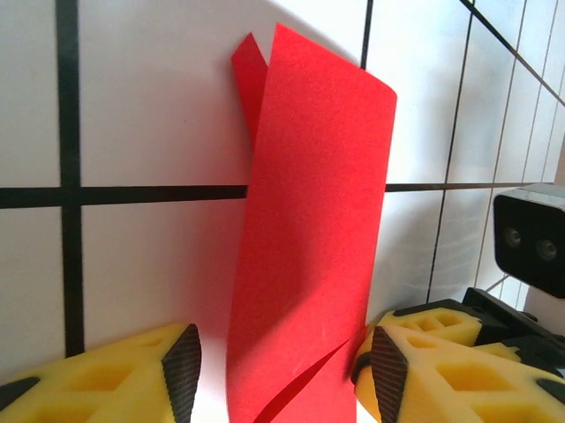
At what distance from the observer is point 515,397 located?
5.8 cm

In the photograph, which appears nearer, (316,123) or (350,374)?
(316,123)

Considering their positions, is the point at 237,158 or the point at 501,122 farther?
the point at 501,122

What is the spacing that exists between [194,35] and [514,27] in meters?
0.268

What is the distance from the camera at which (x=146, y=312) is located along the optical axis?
8.9cm

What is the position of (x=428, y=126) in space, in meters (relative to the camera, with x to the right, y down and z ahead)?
(0.077, -0.045, 0.181)

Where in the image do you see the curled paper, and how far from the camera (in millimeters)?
(309, 221), 103 millimeters

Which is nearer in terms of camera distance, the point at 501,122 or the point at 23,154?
the point at 23,154

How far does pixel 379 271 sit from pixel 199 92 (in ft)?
0.404

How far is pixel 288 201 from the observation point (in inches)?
3.76

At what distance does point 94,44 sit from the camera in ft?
0.230

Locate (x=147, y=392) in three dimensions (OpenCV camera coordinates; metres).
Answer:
(-0.024, 0.032, 0.062)

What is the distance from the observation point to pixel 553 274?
0.149m

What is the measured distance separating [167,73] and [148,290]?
5.3 centimetres

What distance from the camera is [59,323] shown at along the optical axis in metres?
0.075

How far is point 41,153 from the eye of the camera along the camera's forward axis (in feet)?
0.221

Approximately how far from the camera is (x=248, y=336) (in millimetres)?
94
